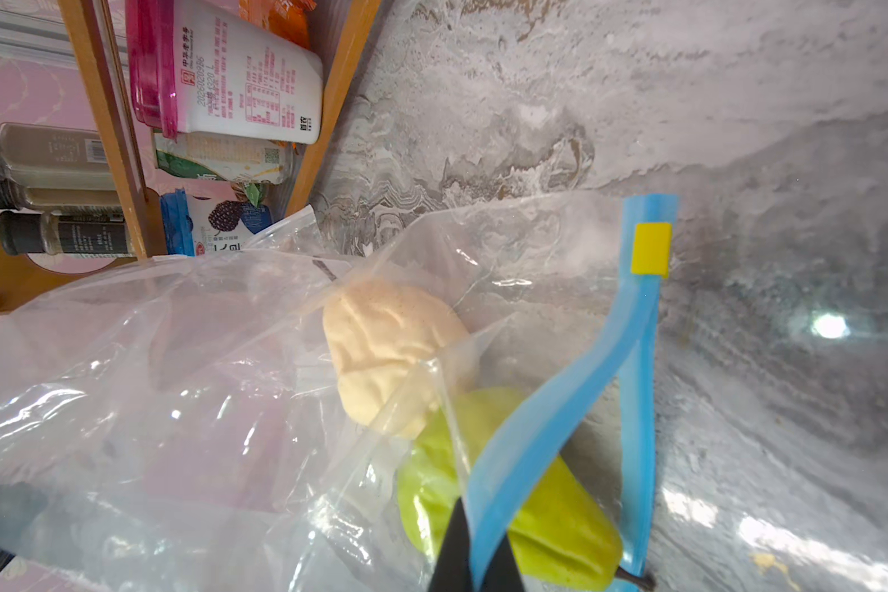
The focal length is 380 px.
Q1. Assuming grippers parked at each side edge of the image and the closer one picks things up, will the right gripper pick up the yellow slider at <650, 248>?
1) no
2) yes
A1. 2

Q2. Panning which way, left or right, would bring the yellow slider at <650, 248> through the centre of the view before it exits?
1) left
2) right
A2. 2

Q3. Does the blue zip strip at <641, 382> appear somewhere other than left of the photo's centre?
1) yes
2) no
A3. 1

